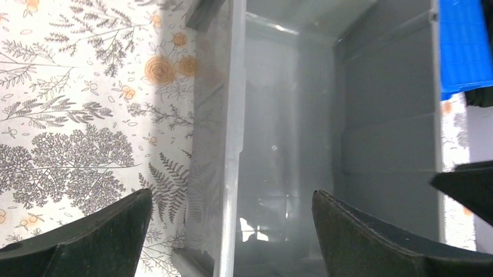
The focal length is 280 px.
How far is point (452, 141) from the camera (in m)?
0.640
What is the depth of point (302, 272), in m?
0.410
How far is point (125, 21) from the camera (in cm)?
35.9
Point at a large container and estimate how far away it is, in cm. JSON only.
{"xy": [319, 89], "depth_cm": 48.4}
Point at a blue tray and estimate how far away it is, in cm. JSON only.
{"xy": [466, 58], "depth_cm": 53.6}
